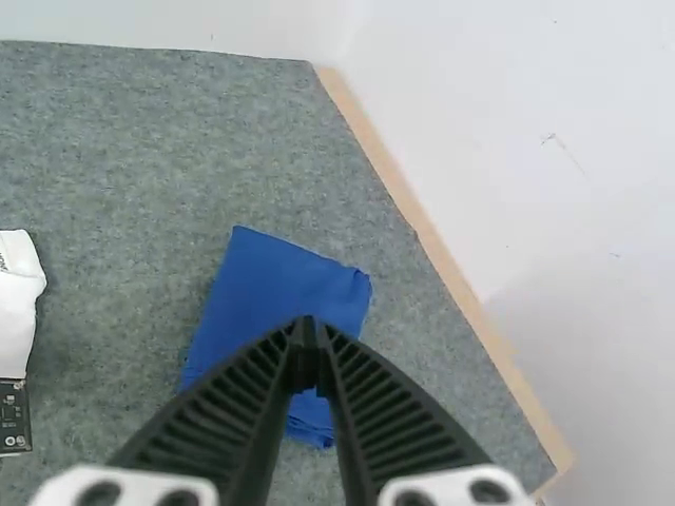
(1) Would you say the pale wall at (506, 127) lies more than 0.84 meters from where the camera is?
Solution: no
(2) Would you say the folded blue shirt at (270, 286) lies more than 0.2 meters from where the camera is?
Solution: yes
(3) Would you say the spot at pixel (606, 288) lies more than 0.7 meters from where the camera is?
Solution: no
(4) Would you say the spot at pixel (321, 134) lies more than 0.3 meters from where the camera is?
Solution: yes
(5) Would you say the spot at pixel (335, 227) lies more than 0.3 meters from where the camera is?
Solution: yes
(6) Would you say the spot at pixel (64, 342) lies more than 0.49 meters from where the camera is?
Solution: no
